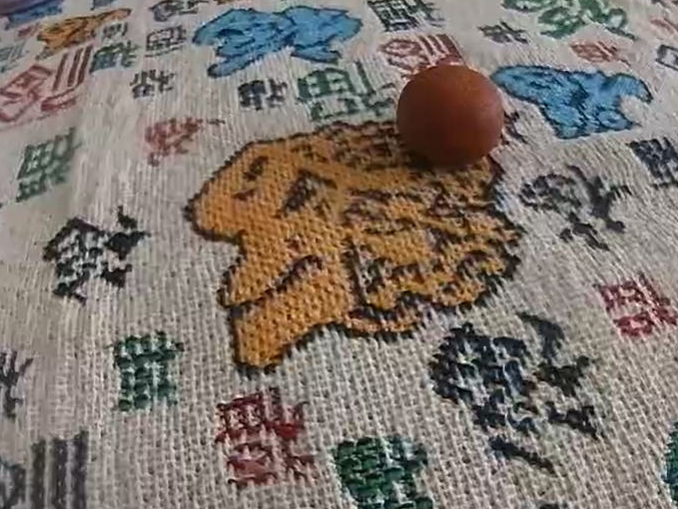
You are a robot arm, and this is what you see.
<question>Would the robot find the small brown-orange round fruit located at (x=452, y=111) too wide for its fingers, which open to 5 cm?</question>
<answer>nope</answer>
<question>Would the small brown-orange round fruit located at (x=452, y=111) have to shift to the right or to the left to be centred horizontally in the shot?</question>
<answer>left</answer>
